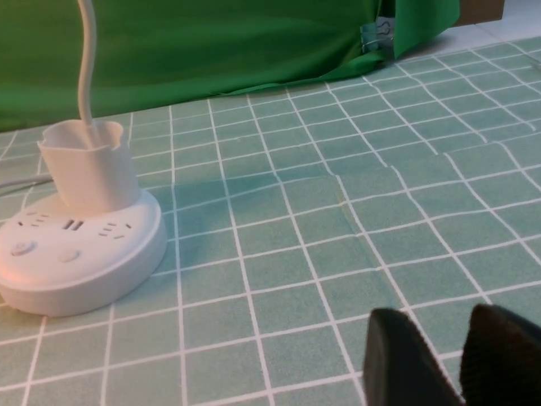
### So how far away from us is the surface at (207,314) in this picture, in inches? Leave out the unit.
13.4

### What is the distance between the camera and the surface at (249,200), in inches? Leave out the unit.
17.6

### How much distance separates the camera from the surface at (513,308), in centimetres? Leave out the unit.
32.2

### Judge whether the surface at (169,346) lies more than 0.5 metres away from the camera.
No

